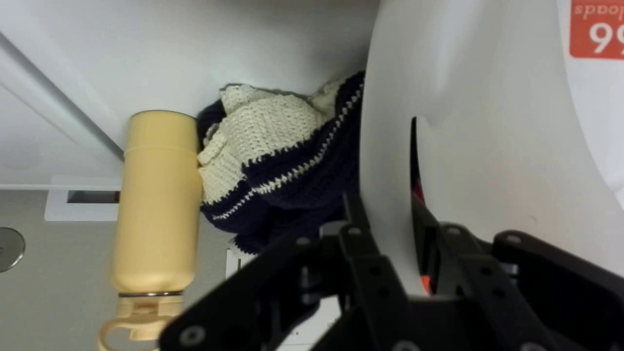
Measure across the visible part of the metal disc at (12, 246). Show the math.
Physical span ≈ 8.3 cm
Edge pixels: (12, 229), (12, 267)
Span in the image = 267 - 229 = 38 px
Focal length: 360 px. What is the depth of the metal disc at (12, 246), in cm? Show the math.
Depth = focal length × physical span / span in the image = 360 × 8.3 / 38 = 78.6 cm
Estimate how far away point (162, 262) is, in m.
0.38
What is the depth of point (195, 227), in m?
0.42
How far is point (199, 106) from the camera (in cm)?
41.8
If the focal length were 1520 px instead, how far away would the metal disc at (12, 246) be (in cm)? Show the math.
Depth = focal length × physical span / span in the image = 1520 × 8.3 / 38 = 332.0 cm
